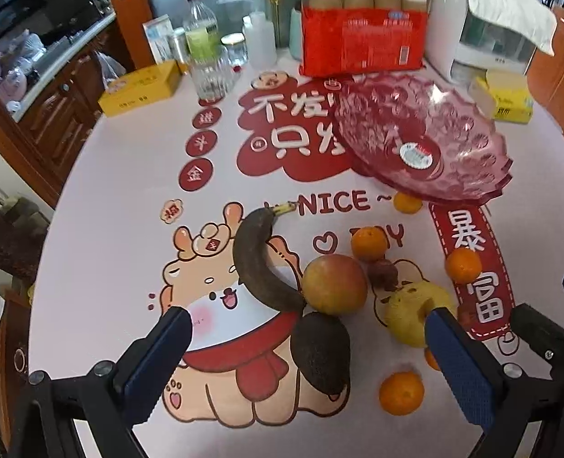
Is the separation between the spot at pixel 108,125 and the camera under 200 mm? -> Nope
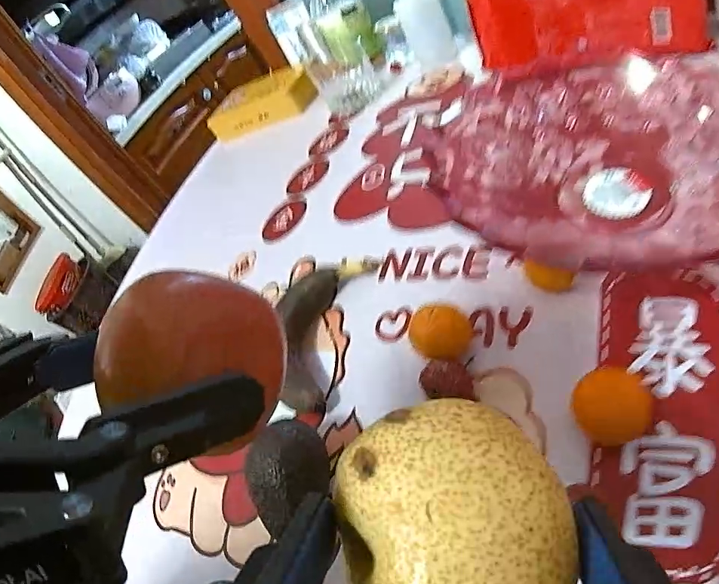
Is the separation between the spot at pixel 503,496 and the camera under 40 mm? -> Nope
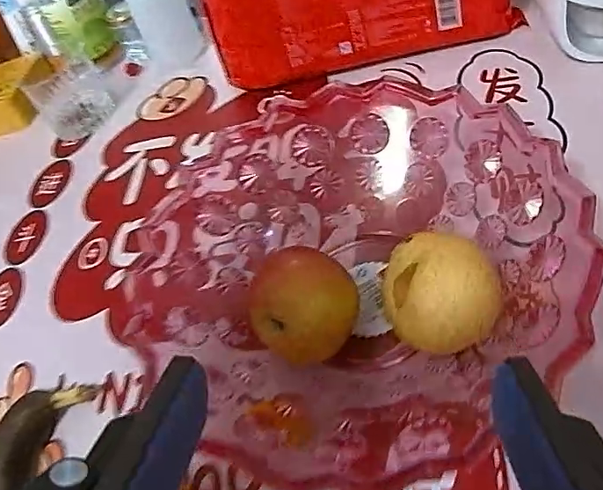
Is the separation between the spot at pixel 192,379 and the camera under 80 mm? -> Nope
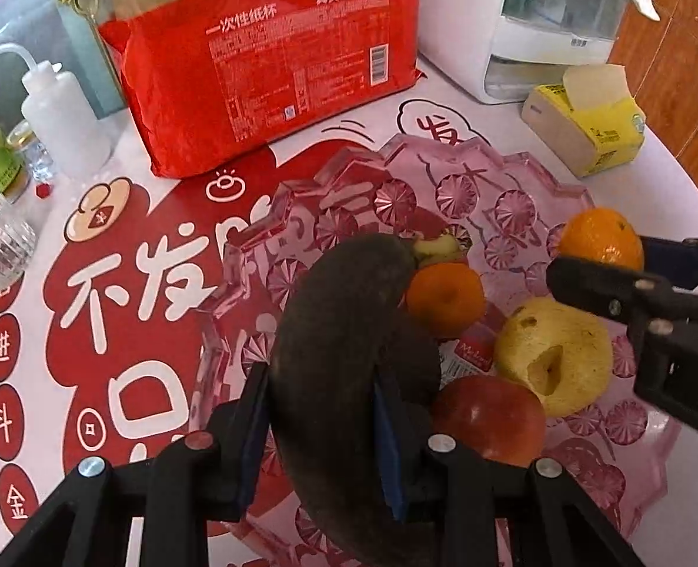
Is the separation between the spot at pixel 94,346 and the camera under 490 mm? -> Yep
